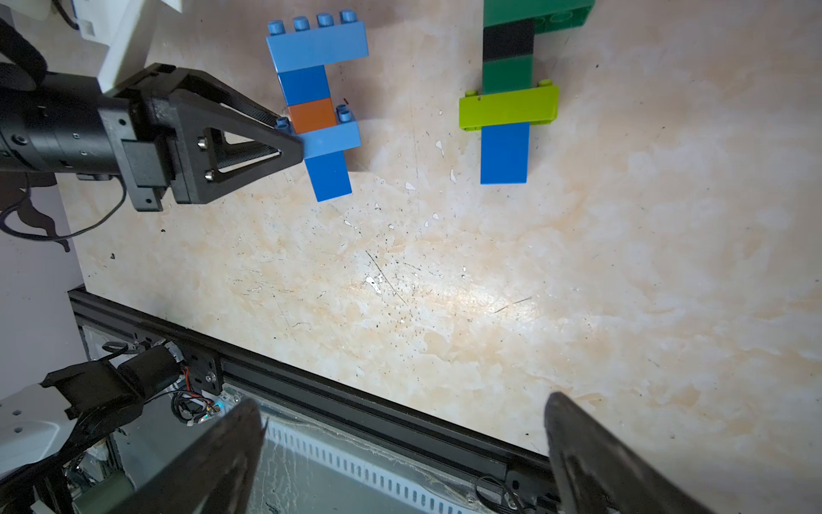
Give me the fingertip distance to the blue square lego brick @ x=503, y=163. The gap from the gripper tips to the blue square lego brick @ x=503, y=163 is around 17.0 centimetres.
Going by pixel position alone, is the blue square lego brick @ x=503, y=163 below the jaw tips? No.
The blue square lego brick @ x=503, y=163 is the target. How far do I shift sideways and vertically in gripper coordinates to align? The alignment correction needed for the blue square lego brick @ x=503, y=163 in the gripper's frame is 7.1 centimetres to the right and 4.7 centimetres up.
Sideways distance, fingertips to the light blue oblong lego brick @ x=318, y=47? The left/right gap between the gripper fingers and the light blue oblong lego brick @ x=318, y=47 measures 5.8 centimetres to the left.
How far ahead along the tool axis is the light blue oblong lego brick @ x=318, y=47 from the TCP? Depth-wise, along the approach, the light blue oblong lego brick @ x=318, y=47 lies in front of the fingers by 16.8 centimetres.
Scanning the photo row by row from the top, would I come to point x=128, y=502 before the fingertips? No.
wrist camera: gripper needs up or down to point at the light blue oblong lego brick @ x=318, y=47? To aim directly at the light blue oblong lego brick @ x=318, y=47, the end effector must shift, in its own camera frame, up.
